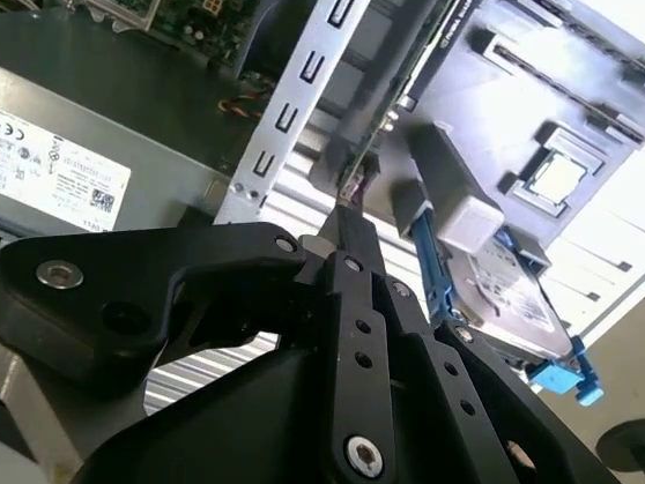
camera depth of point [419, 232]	13.4 in
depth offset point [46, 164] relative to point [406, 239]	-5.7 in
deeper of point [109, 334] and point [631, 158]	Point [631, 158]
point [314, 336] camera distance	3.8 in
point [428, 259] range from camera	12.2 in
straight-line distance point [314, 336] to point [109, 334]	1.7 in
